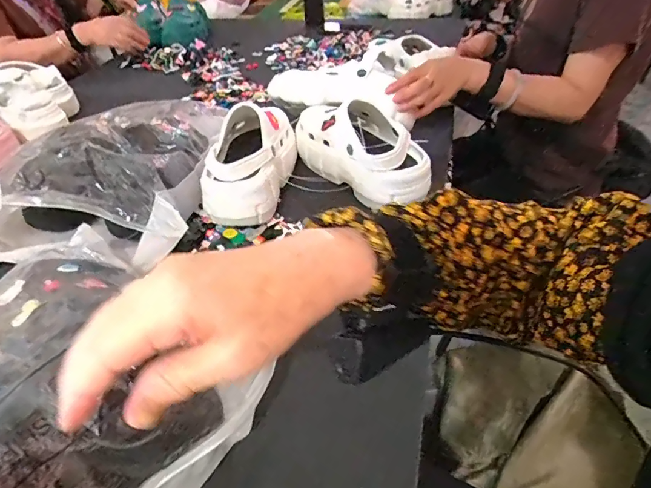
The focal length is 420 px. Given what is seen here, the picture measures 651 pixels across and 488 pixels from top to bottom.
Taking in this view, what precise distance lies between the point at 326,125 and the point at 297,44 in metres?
0.778

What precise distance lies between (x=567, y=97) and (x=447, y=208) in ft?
2.042

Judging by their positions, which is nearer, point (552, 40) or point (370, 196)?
point (370, 196)

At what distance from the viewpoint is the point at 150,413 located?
0.627 feet

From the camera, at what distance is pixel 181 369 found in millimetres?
191

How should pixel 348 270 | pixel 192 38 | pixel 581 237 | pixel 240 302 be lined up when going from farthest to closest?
pixel 192 38 > pixel 581 237 > pixel 348 270 > pixel 240 302

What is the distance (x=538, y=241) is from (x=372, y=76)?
1.683ft

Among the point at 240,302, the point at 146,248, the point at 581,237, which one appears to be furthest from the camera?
the point at 146,248

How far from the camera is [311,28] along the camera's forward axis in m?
1.467

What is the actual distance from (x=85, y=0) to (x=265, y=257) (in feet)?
5.828

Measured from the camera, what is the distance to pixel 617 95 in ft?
2.464

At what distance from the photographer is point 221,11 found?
233.3cm

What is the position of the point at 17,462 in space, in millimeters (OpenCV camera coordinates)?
(-176, 125, 237)

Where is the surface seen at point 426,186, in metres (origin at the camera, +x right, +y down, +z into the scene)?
(0.134, -0.077, 0.570)

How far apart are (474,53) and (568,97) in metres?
0.273

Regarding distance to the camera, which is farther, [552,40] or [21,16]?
[21,16]

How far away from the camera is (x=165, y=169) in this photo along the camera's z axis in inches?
19.89

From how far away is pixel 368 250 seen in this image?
0.230 m

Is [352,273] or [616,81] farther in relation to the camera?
[616,81]

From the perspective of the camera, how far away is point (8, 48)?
1.208 metres

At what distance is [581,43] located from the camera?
0.921m

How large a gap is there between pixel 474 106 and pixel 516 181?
28.0 cm

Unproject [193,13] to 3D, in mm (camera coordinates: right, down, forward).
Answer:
(-418, -730, 1326)
